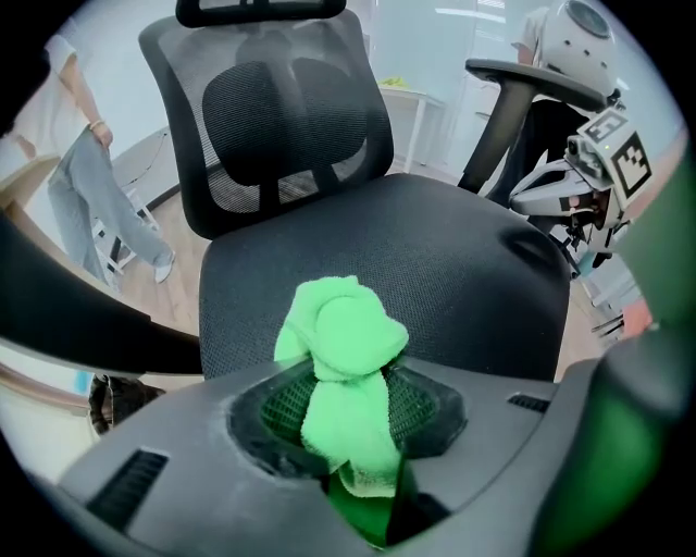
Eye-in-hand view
- Checking: how far is the surface at 317,153 from my camera right now? Measure in cm. A rough figure will do. Say it as you would aloud.
- Thirty centimetres
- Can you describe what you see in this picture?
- My gripper is holding a green cloth in front of a black office chair with a mesh back, with a person standing to the left and another gripper with square markers to the right.
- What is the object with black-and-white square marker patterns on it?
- Another robotic gripper
- What distance separates the bunched green cloth seen at 342,381 from the camera? Measure in cm. A rough figure will do. Say it as you would aloud.
- Nine centimetres
- Of the surface at 447,159 and the surface at 195,286, which one is farther from the camera?
- The surface at 447,159
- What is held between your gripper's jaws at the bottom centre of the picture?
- A bunched green cloth
